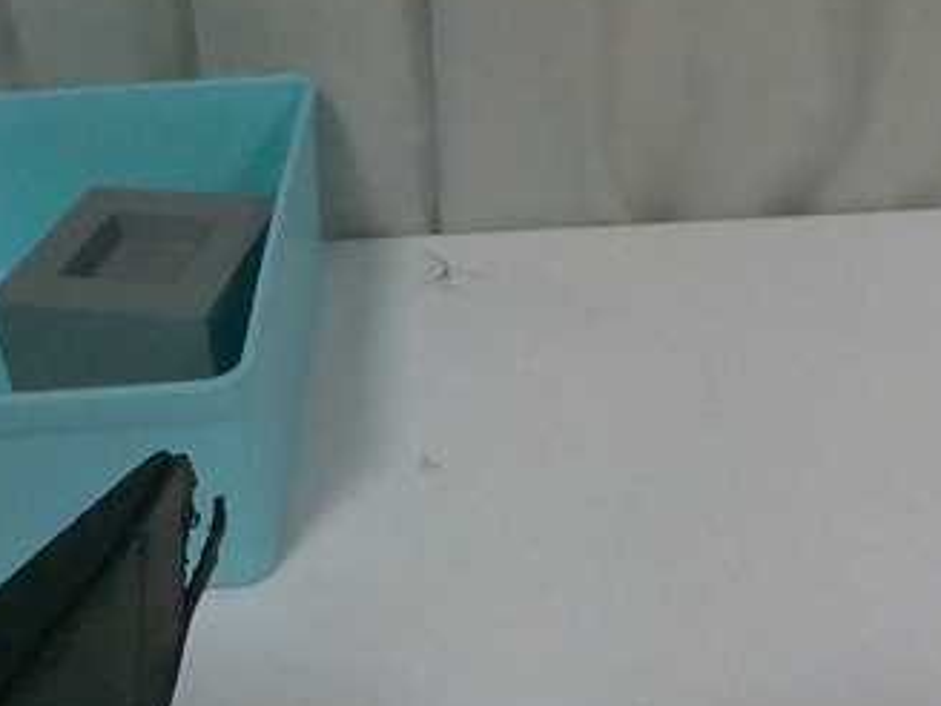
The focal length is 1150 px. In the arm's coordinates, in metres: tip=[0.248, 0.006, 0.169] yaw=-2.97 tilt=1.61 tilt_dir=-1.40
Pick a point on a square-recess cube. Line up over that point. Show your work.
Square-recess cube: pixel (130, 294)
Going straight down, the gripper lands: below the image
Gap right in the image ≈ -0.163 m
Gap up in the image ≈ 0.294 m
Image right, in the arm's axes = (cos(yaw), sin(yaw)) = (cos(-2.97), sin(-2.97)) = (-0.985, -0.171)
Image up, in the arm's axes = (-sin(yaw), cos(yaw)) = (0.171, -0.985)
Move = gap right * image right + gap up * image up = -0.163 * (-0.985, -0.171) + 0.294 * (0.171, -0.985) = (0.211, -0.262) m
Goal = tip + move = (0.248, 0.006) + (0.211, -0.262) = (0.459, -0.256) m
Length of the move = sqrt(0.211^2 + (-0.262)^2) = 0.336 m
Already lined up (within 0.02 m)? 0.336 >= 0.02, so no
